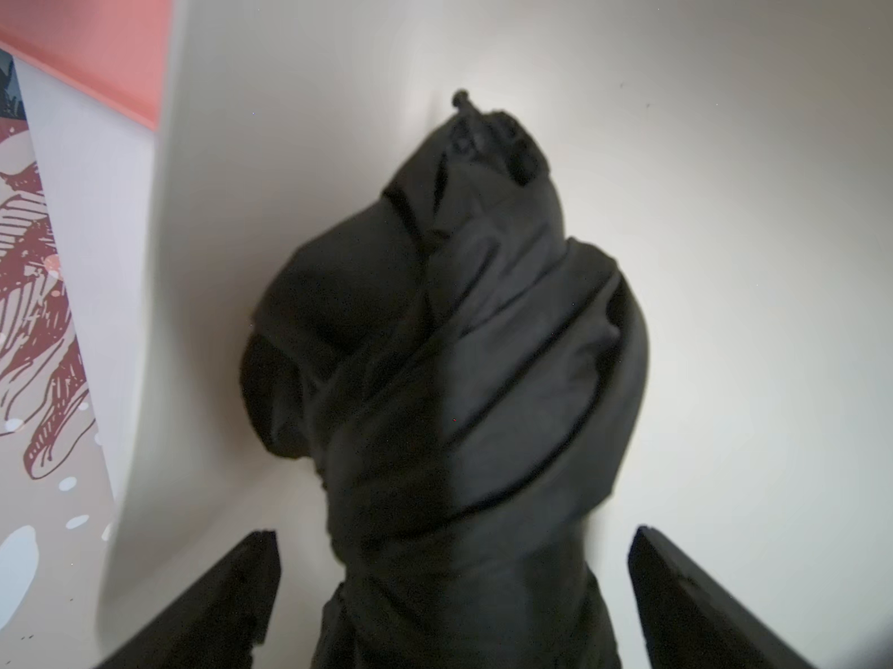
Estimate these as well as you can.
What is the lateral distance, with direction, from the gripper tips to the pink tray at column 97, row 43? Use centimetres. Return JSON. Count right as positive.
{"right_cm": -15.1}
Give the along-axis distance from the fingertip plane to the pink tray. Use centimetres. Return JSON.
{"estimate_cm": 13.2}
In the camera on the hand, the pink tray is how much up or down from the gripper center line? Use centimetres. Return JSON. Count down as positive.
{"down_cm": -11.7}
